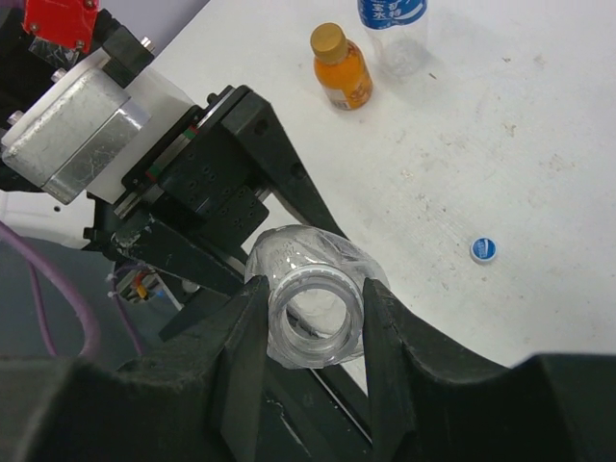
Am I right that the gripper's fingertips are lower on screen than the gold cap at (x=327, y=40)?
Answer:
Yes
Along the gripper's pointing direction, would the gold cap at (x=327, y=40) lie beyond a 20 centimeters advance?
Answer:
Yes
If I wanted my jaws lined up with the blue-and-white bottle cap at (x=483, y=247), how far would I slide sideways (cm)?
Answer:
18.7 centimeters right
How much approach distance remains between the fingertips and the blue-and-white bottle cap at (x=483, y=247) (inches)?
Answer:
~8.3 inches
